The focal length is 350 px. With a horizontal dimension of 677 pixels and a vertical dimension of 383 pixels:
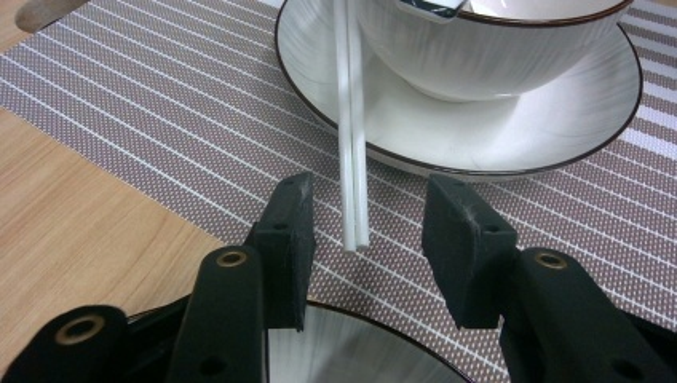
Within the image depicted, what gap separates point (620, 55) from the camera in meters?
0.173

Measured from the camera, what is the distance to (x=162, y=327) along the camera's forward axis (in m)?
0.063

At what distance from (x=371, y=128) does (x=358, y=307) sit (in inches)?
3.30

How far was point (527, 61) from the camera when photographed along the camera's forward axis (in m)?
0.123

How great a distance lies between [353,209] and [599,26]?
106mm

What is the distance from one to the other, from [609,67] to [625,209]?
0.073 meters

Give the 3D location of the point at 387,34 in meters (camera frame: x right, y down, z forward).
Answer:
(0.019, -0.063, 0.138)

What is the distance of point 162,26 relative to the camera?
0.734 feet

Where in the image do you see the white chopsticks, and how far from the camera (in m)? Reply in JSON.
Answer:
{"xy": [353, 150], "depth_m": 0.118}

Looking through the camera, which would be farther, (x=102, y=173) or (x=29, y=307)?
(x=102, y=173)

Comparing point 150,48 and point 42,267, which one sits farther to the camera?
point 150,48

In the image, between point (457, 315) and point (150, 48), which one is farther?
point (150, 48)

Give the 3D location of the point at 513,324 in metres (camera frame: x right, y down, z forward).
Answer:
(0.035, 0.026, 0.069)

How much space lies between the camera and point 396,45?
13.8cm

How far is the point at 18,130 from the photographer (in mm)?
179

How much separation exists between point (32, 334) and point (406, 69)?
0.587ft

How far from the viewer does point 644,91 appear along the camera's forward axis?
0.200 m

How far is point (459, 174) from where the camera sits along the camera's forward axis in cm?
13.1
